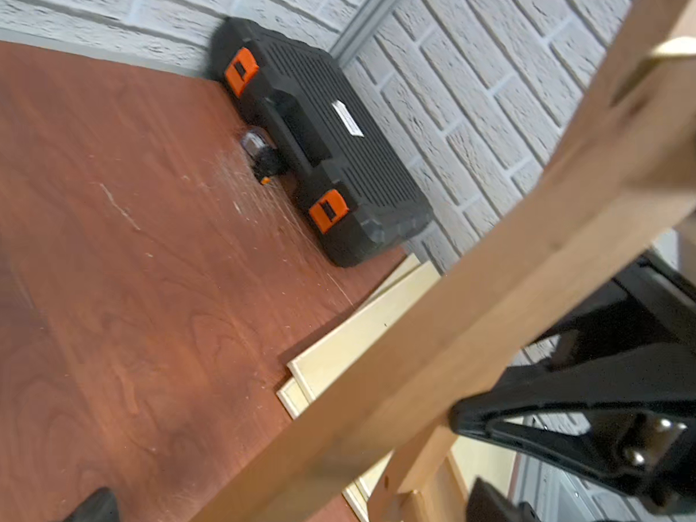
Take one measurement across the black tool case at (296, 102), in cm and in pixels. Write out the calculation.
Real size ≈ 36.5 cm
Opposite edges: (242, 18), (389, 246)
Size in the image = √((389 − 242)² + (246 − 18)²) = 271 px
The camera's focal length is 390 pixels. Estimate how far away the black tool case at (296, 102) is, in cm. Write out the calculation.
Distance = focal length × real size ÷ size in the image = 390 × 36.5 ÷ 271 = 52.5 cm
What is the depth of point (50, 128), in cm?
35.4
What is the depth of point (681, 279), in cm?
15.5
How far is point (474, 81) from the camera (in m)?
0.642
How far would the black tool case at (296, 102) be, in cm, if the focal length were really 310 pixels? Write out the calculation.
Distance = focal length × real size ÷ size in the image = 310 × 36.5 ÷ 271 = 41.8 cm
